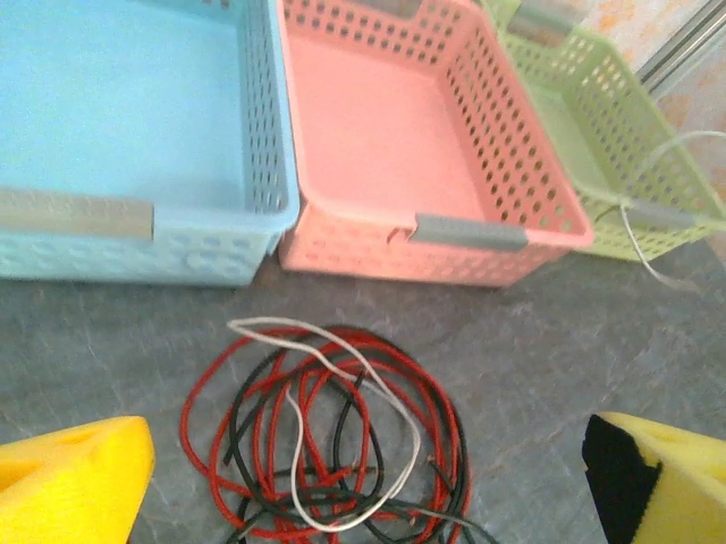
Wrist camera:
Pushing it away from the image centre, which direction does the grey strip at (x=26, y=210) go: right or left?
left
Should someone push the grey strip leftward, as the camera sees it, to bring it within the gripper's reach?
no
